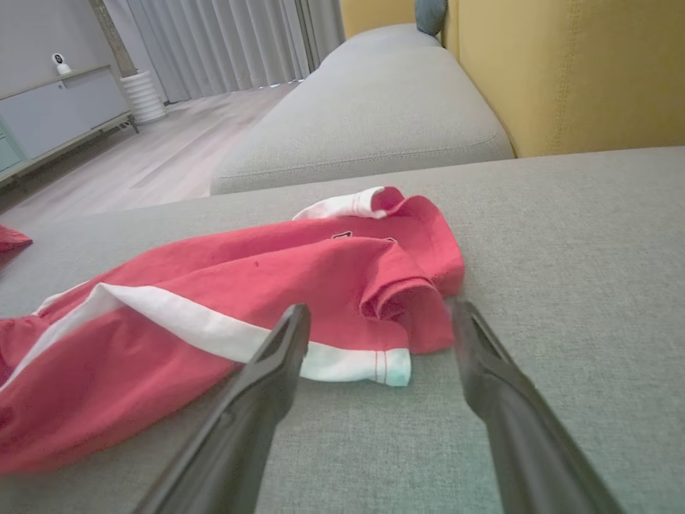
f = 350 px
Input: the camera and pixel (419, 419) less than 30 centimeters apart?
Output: Yes
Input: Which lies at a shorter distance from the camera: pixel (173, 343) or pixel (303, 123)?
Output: Pixel (173, 343)
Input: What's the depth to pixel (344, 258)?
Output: Around 18.9 centimeters
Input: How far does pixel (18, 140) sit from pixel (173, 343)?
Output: Around 264.7 centimeters
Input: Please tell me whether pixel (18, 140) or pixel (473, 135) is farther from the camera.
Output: Pixel (18, 140)
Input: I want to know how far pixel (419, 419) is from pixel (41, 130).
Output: Around 285.4 centimeters
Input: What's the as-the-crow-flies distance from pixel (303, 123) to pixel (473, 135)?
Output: Around 32.5 centimeters
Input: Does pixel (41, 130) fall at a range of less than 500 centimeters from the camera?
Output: Yes
